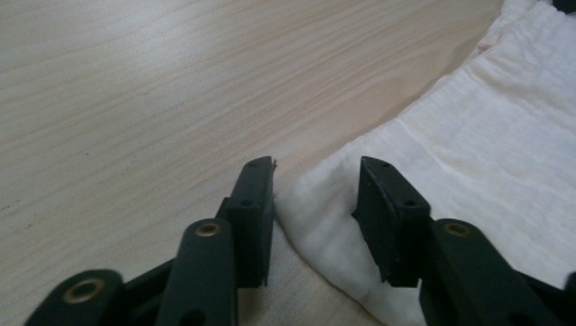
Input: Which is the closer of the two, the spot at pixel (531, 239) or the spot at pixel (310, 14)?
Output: the spot at pixel (531, 239)
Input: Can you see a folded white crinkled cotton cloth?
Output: yes
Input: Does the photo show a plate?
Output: no
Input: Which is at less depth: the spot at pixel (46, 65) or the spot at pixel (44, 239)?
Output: the spot at pixel (44, 239)
